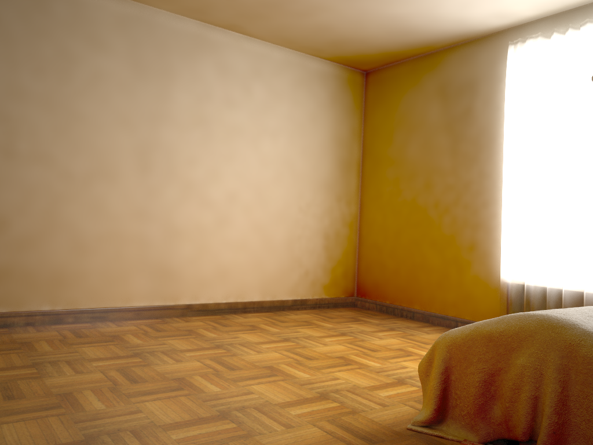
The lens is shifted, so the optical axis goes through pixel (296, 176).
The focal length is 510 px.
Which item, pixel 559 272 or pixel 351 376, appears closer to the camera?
pixel 351 376

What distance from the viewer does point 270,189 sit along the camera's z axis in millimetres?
4715

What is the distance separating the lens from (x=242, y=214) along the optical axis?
453 cm

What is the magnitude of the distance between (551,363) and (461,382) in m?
0.39

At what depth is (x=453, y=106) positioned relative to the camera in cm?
452

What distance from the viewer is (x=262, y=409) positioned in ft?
7.00

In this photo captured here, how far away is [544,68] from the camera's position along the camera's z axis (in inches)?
150

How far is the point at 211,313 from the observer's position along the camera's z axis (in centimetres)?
430

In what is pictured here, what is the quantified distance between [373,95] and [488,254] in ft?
6.82

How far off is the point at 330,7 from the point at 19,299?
307 centimetres

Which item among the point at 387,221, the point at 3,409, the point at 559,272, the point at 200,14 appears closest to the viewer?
the point at 3,409

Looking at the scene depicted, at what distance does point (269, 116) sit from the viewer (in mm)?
4750

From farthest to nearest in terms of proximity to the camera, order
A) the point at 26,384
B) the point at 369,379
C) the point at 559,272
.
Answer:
1. the point at 559,272
2. the point at 369,379
3. the point at 26,384

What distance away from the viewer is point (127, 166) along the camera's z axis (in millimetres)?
3948

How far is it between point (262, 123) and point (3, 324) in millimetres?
2552

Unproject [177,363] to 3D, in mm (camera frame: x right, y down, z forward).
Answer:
(-645, 1011, 2772)

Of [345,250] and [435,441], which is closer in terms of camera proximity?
[435,441]

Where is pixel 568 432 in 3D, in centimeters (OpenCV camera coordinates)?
(87, 82, 163)

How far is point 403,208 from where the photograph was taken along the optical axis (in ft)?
16.0

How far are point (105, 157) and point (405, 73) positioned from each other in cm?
290

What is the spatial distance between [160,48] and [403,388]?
3.11m

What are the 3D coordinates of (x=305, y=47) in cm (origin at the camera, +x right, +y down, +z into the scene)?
(9, -122, 487)

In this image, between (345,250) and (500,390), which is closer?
(500,390)
